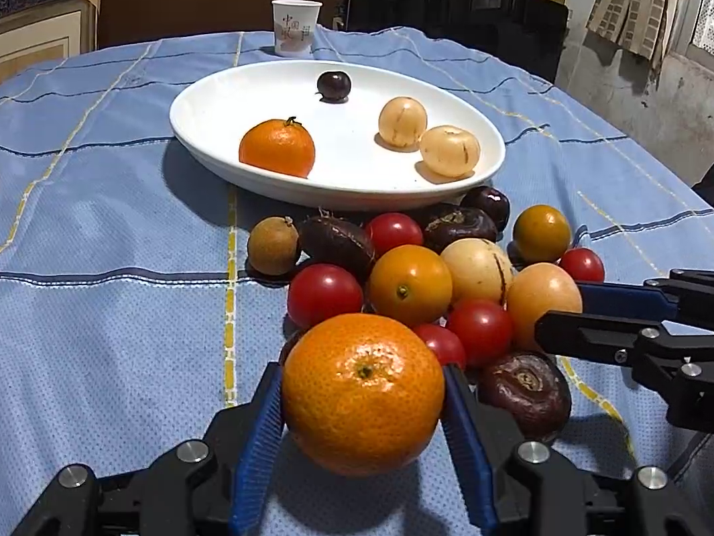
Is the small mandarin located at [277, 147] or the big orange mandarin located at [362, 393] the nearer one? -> the big orange mandarin
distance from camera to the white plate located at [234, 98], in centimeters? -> 33 centimeters
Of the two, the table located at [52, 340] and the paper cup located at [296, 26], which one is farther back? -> the paper cup
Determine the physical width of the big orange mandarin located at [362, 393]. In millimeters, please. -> 43 millimeters
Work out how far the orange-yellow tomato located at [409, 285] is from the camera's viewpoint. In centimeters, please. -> 17 centimeters
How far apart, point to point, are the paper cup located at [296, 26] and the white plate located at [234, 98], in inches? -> 10 inches
